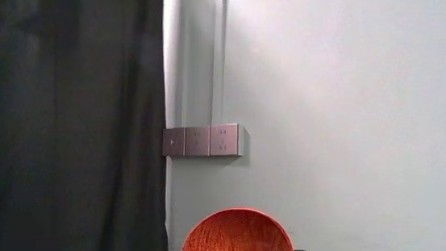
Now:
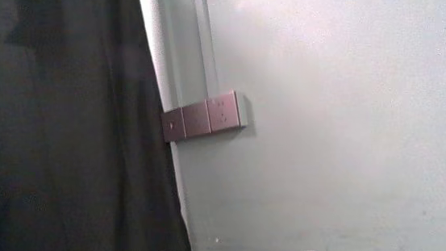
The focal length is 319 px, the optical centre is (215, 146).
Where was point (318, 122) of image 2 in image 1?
[307, 165]
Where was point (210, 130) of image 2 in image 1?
[209, 154]
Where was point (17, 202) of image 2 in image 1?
[18, 190]
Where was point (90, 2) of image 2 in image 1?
[119, 15]
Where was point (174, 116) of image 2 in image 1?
[176, 134]
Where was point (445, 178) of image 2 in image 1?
[403, 232]
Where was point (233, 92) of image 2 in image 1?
[236, 124]
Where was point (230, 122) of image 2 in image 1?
[229, 150]
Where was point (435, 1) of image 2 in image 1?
[417, 87]
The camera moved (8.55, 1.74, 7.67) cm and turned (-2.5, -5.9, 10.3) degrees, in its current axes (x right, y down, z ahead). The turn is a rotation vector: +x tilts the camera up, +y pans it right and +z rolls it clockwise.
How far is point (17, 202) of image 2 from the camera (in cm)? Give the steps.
In image 1: (18, 190)
Lens distortion: small
Without the rotation = (18, 190) rotated by (2.5, 5.9, -10.3) degrees = (71, 204)
Disparity in x = 71 - 17 = 54 px
Pixels from centre = 71 - 215 = -144 px
Depth = (focal length × move right - pixels from centre × move ahead) / disparity = (319 × 8.55 - (-144) × 7.67) / 54 = (2727.45 - (-1104.48)) / 54 = 3831.93 / 54 = 71.0 cm
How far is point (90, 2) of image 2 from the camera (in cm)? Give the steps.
In image 1: (119, 15)
Lens distortion: small
Without the rotation = (119, 15) rotated by (2.5, 5.9, -10.3) degrees = (130, 19)
Disparity in x = 130 - 90 = 40 px
Pixels from centre = 130 - 215 = -85 px
Depth = (focal length × move right - pixels from centre × move ahead) / disparity = (319 × 8.55 - (-85) × 7.67) / 40 = (2727.45 - (-651.95)) / 40 = 3379.4 / 40 = 84.5 cm
